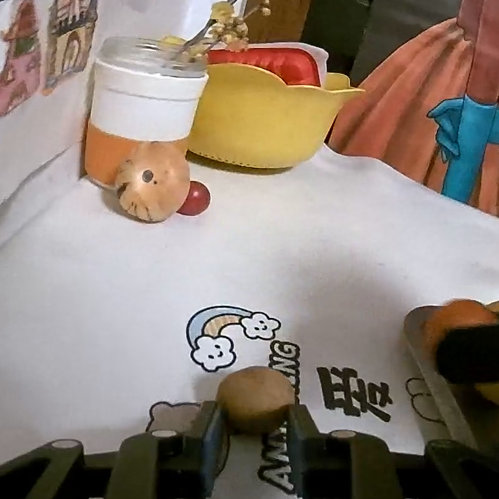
A person stands opposite the camera, facing it. Is 'reach left from the tan round fruit @ (x=254, y=398)' the right advice for getting the round tan-brown fruit @ (x=151, y=182)? No
If a robot wrongly reported which side of the tan round fruit @ (x=254, y=398) the round tan-brown fruit @ (x=151, y=182) is on, what did it report, left or right? Right
If the arm's fingers were set just wide enough for the tan round fruit @ (x=254, y=398), would they be too narrow for the round tan-brown fruit @ (x=151, y=182)? Yes
Suppose a gap were cut just big enough for the tan round fruit @ (x=254, y=398) to drop through. Could the round tan-brown fruit @ (x=151, y=182) be dropped through it? No
